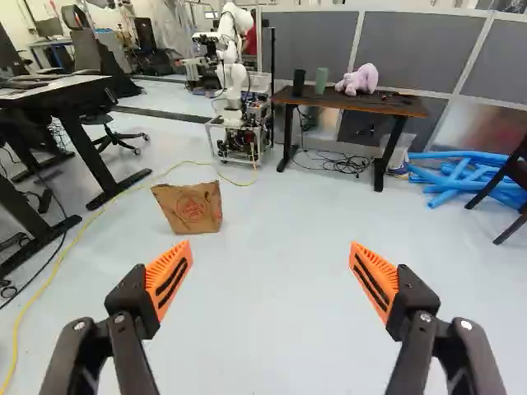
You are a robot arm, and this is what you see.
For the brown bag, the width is thirty-five centimetres.
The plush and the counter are twenty-nine centimetres apart.
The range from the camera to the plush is one hundred forty-nine centimetres.
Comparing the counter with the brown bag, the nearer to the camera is the brown bag.
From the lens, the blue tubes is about one hundred fifty-five centimetres away.
